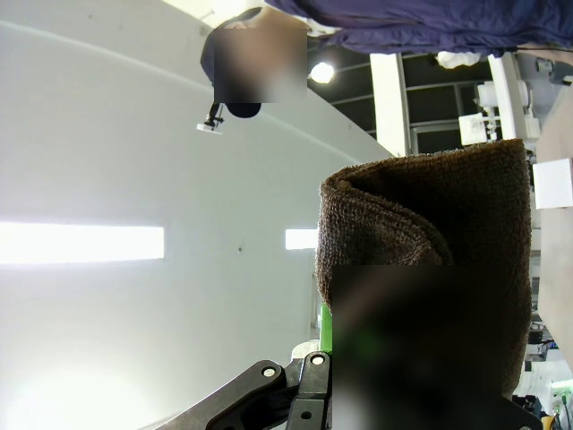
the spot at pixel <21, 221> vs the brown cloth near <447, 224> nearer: The brown cloth near <447, 224>.
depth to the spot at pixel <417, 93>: 19.0 ft.
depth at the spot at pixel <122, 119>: 4.9 ft.
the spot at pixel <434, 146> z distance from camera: 18.7 ft.
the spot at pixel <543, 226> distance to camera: 2.8 ft.
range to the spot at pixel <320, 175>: 10.3 ft.
